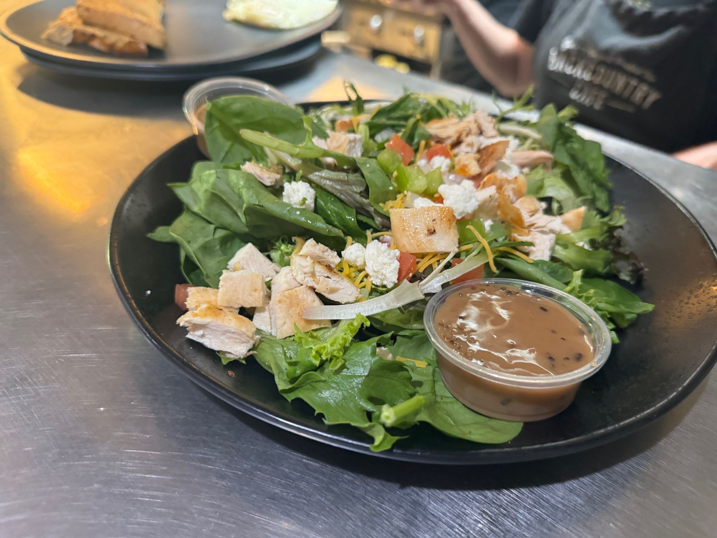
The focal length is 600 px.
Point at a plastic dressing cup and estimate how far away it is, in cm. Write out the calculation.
Location: (516, 386)
Opposite edges: (439, 366), (607, 358)
Size in the image = sqrt((607 - 439)^2 + (366 - 358)^2) = 168 px
Physical size: about 6.0 cm
Depth = focal length * physical size / size in the image = 600 * 6.0 / 168 = 21.4 cm
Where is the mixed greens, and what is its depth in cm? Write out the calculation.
Location: (361, 202)
Opposite edges: (153, 238), (619, 234)
Size in the image = sqrt((619 - 153)^2 + (238 - 234)^2) = 466 px
Physical size: about 21.3 cm
Depth = focal length * physical size / size in the image = 600 * 21.3 / 466 = 27.4 cm
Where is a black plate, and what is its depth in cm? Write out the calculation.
Location: (233, 68)
Opposite edges: (28, 59), (317, 57)
Size in the image = sqrt((317 - 28)^2 + (59 - 57)^2) = 289 px
Physical size: about 20.7 cm
Depth = focal length * physical size / size in the image = 600 * 20.7 / 289 = 43.0 cm
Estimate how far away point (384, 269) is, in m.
0.251
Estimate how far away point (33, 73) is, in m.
0.461
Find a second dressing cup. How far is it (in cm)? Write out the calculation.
Location: (218, 91)
Opposite edges: (183, 111), (269, 84)
Size in the image = sqrt((269 - 183)^2 + (111 - 84)^2) = 90 px
Physical size: about 5.6 cm
Depth = focal length * physical size / size in the image = 600 * 5.6 / 90 = 37.3 cm
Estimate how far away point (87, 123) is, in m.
0.404
